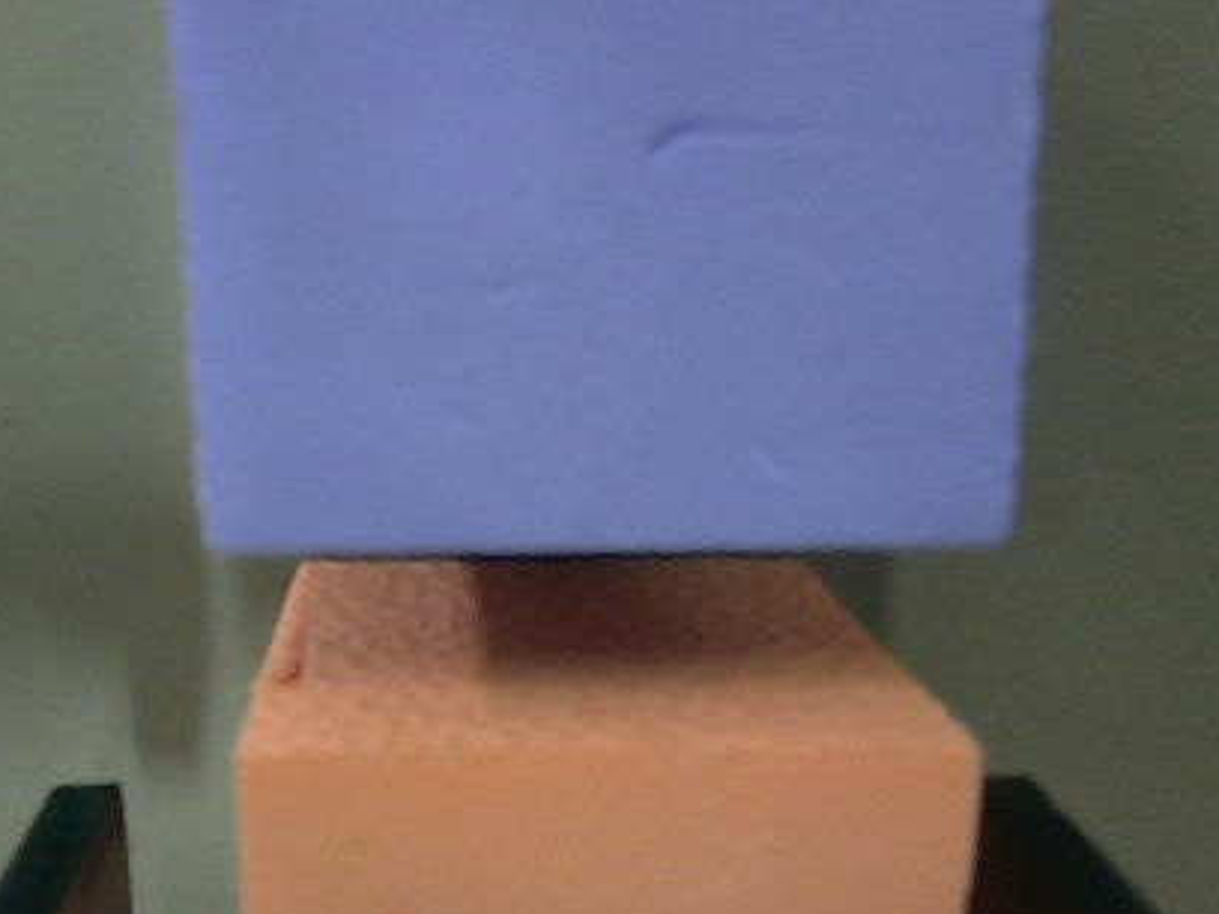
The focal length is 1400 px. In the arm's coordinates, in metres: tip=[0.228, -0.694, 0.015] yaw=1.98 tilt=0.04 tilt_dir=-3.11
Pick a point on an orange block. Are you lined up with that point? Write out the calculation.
Orange block: at (596, 894)
Where the gripper would land: (540, 812)
Error right in the picture ≈ 0.002 m
Error up in the picture ≈ 0.014 m, ignoring height (the point only appears below the landing spot because of the viewpoint)
Picture right, in the arm's axes = (cos(yaw), sin(yaw)) = (cos(1.98), sin(1.98)) = (-0.398, 0.917)
Picture up, in the arm's axes = (-sin(yaw), cos(yaw)) = (-0.917, -0.398)
Move = error right × picture right + error up × picture up = 0.002 × (-0.398, 0.917) + 0.014 × (-0.917, -0.398) = (-0.014, -0.004) m
Target = tip + move = (0.228, -0.694) + (-0.014, -0.004) = (0.214, -0.698) m
Distance to move = √((-0.014)² + (-0.004)²) = 0.015 m
Lined up (within 0.02 m)? 0.015 < 0.02, so yes
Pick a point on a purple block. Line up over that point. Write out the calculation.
Purple block: at (610, 150)
Where the gripper would land: (540, 812)
Error right in the picture ≈ 0.002 m
Error up in the picture ≈ 0.071 m
Picture right, in the arm's axes = (cos(yaw), sin(yaw)) = (cos(1.98), sin(1.98)) = (-0.398, 0.917)
Picture up, in the arm's axes = (-sin(yaw), cos(yaw)) = (-0.917, -0.398)
Move = error right × picture right + error up × picture up = 0.002 × (-0.398, 0.917) + 0.071 × (-0.917, -0.398) = (-0.066, -0.026) m
Target = tip + move = (0.228, -0.694) + (-0.066, -0.026) = (0.162, -0.720) m
Distance to move = √((-0.066)² + (-0.026)²) = 0.071 m
Lined up already (within 0.02 m)? 0.071 ≥ 0.02, so no
